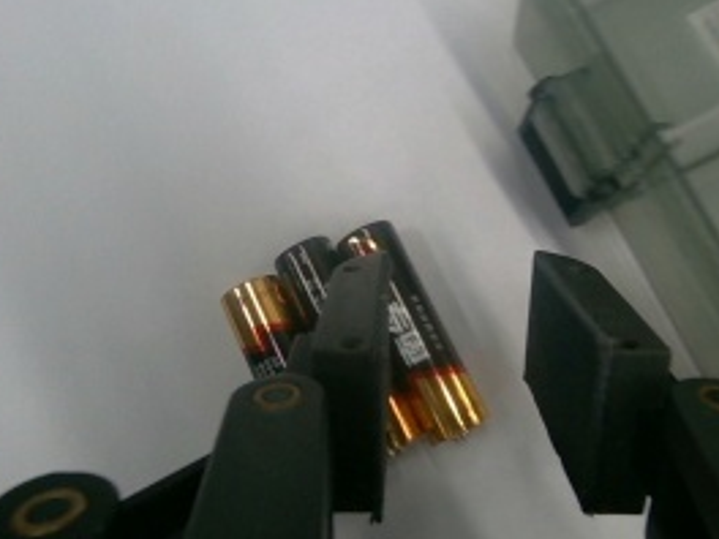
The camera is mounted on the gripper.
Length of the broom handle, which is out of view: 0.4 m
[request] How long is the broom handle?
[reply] 0.4 m
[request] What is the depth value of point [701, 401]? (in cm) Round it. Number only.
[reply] 6
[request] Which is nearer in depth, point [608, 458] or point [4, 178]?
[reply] point [608, 458]
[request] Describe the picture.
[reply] A black gripper is held open over a few black and gold batteries lying on a white surface, with a clear greenish plastic container at the upper right.
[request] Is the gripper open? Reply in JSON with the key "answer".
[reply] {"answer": "yes"}
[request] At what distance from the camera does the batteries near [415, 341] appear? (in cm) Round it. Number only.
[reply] 12
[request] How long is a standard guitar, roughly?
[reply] A standard full-size guitar is about 1 metre long.
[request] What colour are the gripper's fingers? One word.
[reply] Black
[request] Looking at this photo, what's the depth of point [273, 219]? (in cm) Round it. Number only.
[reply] 15
